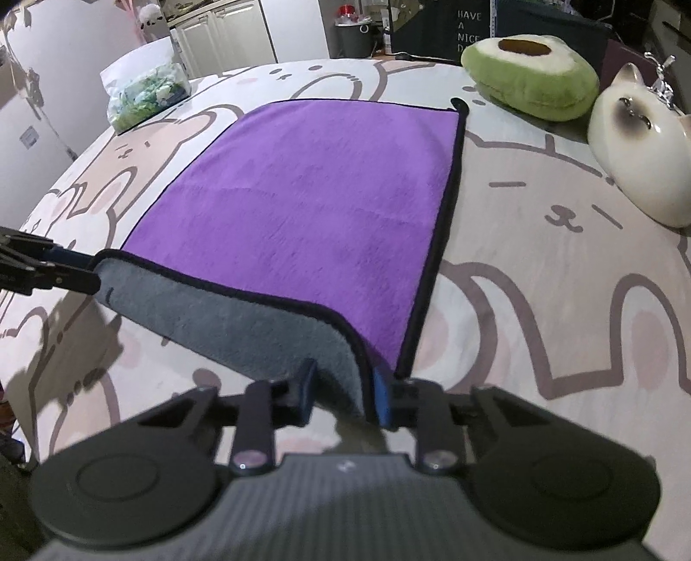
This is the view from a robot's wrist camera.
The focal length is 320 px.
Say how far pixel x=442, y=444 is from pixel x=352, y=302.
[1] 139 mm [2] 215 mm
1
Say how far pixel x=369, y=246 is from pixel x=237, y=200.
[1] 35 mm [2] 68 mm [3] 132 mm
3
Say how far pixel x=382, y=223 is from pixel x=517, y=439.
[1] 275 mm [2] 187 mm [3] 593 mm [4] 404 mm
2
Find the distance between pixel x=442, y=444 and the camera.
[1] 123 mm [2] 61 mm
2
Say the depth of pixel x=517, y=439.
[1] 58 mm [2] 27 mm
1
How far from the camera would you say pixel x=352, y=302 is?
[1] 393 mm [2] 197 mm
2
